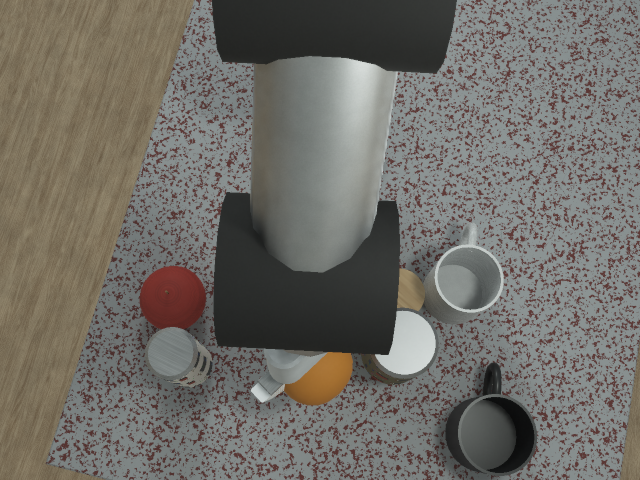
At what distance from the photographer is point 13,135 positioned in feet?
6.099

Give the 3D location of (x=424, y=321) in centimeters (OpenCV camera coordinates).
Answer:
(10.9, 8.5, 80.2)

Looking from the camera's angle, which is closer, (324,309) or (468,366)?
(324,309)

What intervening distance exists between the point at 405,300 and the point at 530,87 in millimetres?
331

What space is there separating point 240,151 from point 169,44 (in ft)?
3.523

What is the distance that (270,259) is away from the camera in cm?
48.7

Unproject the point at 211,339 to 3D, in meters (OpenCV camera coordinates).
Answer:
(-0.127, 0.117, 0.903)

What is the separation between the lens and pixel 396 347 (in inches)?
31.30

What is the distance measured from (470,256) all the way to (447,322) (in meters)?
0.087

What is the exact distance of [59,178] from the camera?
1.835 metres

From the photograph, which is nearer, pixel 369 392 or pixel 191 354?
pixel 191 354

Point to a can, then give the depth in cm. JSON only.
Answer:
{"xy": [405, 350], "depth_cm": 79.4}

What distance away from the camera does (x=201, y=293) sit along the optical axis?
0.866m

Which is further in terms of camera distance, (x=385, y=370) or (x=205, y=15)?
(x=205, y=15)

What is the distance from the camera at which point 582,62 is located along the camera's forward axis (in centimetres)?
100.0

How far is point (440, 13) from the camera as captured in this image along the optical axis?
369 mm

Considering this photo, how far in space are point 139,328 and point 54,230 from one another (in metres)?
0.997

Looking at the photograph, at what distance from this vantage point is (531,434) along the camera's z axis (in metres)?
0.820
